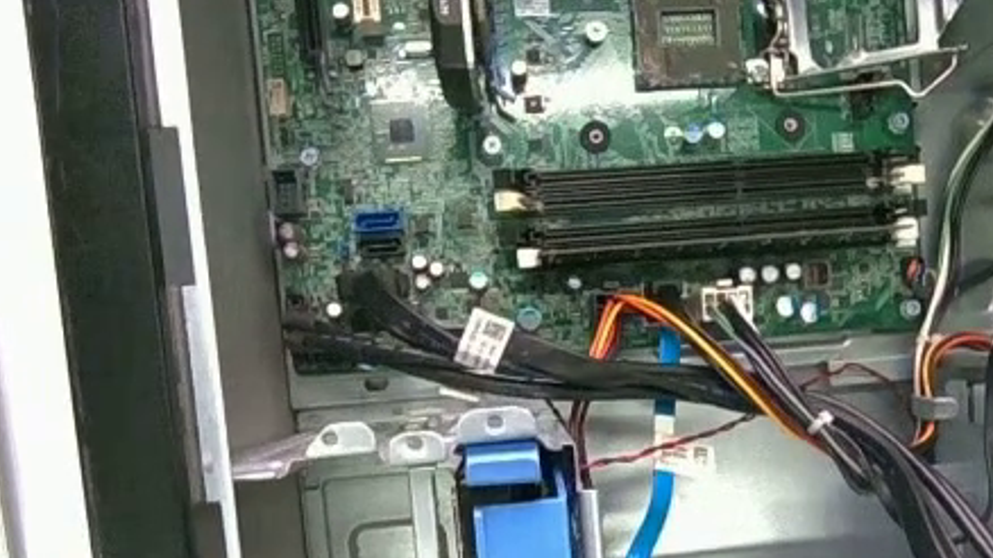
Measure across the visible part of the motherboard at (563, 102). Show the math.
Physical span ≈ 24.3 cm
Endpoints: (264, 102), (912, 102)
Span in the image = 912 - 264 = 648 px
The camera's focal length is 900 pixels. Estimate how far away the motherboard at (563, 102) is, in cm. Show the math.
Distance from the camera = focal length × physical span / span in the image = 900 × 24.3 / 648 = 33.8 cm
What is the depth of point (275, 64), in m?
0.323
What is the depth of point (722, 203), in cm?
34.0
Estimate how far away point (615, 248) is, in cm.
31.3
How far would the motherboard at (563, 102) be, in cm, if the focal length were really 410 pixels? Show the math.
Distance from the camera = focal length × physical span / span in the image = 410 × 24.3 / 648 = 15.4 cm
